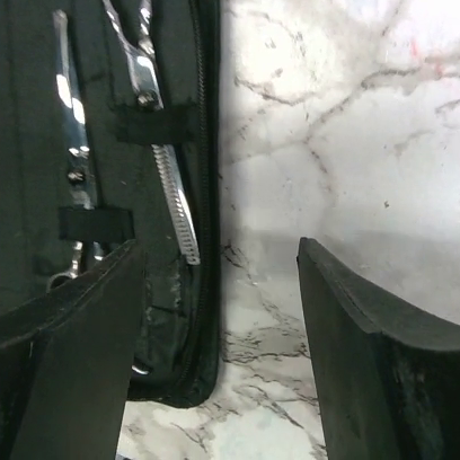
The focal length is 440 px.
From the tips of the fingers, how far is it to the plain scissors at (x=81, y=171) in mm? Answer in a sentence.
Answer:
I'd put it at 93 mm.
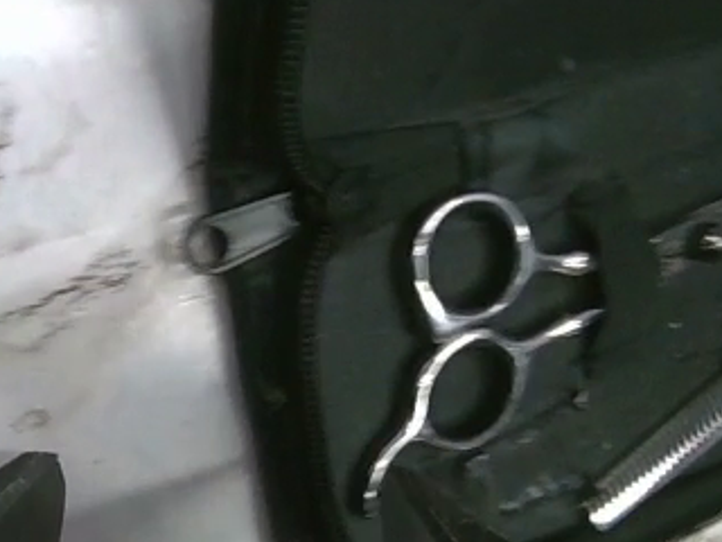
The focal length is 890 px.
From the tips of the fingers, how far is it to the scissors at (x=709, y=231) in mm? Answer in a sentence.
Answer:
I'd put it at 131 mm.
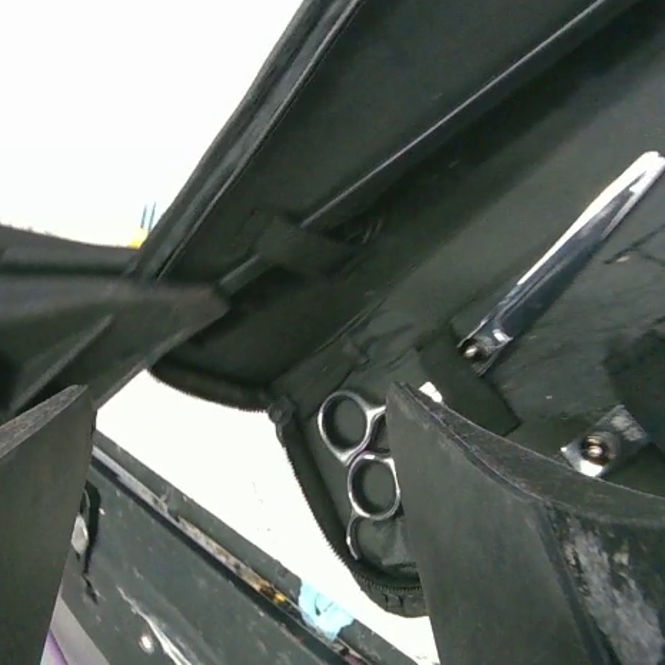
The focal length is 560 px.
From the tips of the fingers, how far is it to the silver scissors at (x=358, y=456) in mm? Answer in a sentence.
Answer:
I'd put it at 87 mm.
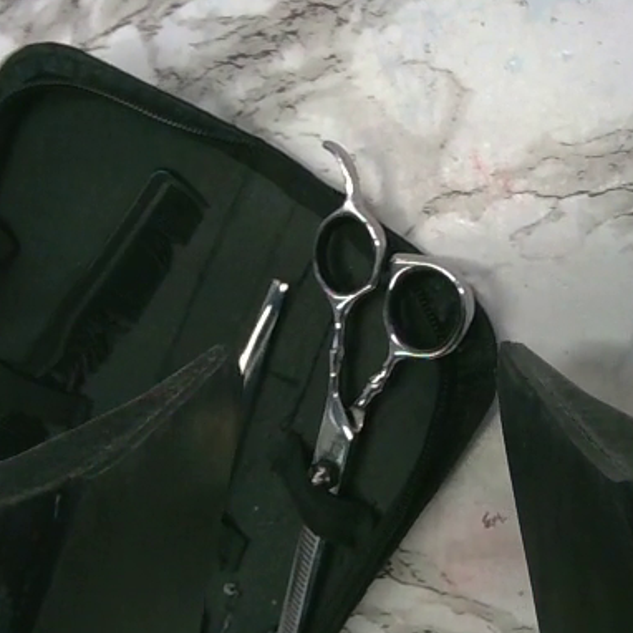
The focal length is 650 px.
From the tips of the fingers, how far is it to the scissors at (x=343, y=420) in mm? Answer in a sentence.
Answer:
I'd put it at 52 mm.
